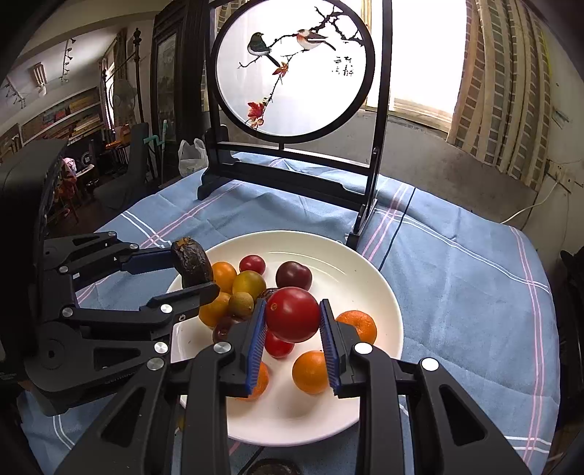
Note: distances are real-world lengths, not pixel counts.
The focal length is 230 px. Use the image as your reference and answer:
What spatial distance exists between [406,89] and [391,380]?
108.1 cm

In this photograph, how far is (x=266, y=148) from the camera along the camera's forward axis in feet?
1.28

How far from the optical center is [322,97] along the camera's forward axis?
0.29m

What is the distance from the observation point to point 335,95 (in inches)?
11.04

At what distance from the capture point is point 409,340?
218 mm

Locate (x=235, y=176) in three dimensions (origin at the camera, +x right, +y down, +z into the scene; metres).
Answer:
(-0.127, -0.159, 0.465)

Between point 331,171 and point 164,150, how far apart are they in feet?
5.03

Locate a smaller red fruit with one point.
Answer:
(277, 345)

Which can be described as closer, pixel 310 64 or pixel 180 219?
pixel 310 64

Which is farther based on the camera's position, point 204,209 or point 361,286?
point 204,209

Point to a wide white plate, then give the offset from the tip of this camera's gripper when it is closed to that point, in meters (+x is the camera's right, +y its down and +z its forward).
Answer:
[368, 270], offset (0.089, -0.011, 0.129)

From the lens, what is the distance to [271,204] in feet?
1.40

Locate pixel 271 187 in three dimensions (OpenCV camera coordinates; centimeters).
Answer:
(-4.5, -12.2, 43.2)

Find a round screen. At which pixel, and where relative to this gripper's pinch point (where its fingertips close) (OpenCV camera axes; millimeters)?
(292, 65), offset (-3, -328, 142)

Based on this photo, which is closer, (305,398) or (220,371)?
(220,371)

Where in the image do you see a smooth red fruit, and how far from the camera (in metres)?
(292, 314), 0.106 metres

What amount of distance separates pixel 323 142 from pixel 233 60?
2.702 feet

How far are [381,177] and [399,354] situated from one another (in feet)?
1.47

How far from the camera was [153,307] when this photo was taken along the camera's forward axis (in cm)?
10.9

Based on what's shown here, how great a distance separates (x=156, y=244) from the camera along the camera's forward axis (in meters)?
0.34

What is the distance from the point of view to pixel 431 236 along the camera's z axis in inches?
14.25
